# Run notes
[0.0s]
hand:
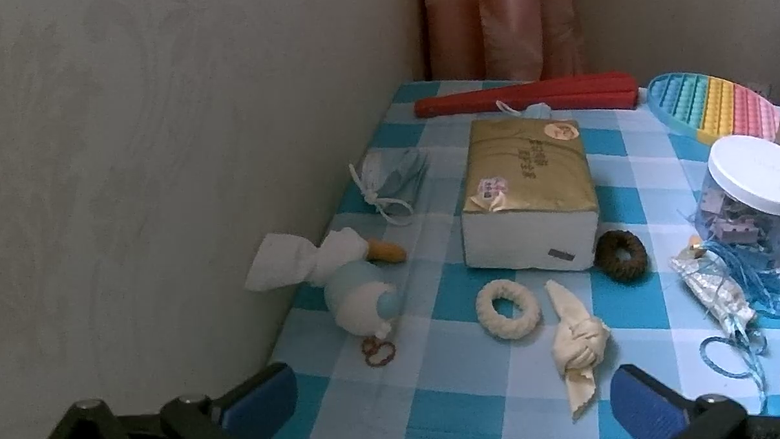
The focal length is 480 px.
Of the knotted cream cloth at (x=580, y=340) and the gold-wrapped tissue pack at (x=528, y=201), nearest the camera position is the knotted cream cloth.
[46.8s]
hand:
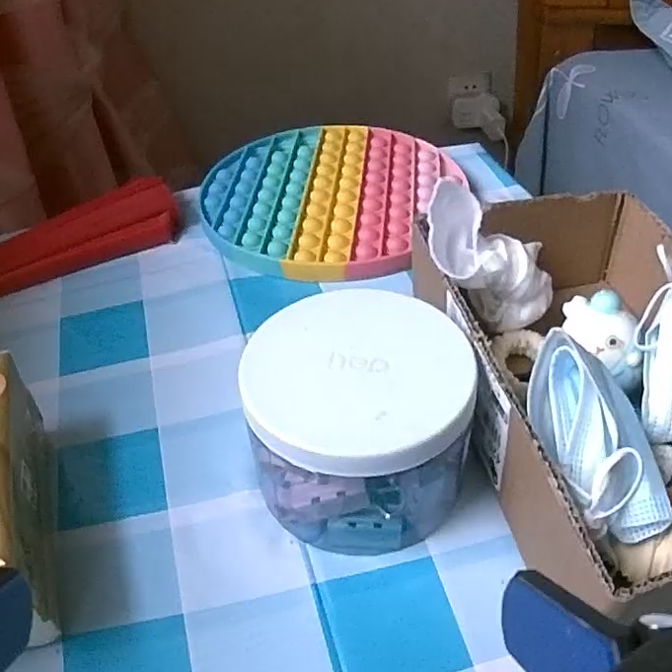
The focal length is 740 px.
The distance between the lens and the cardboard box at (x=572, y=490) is 25.5 cm.
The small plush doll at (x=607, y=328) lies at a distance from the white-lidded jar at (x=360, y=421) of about 13.9 cm.
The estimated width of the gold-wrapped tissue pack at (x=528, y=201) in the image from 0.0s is 9.0 cm.
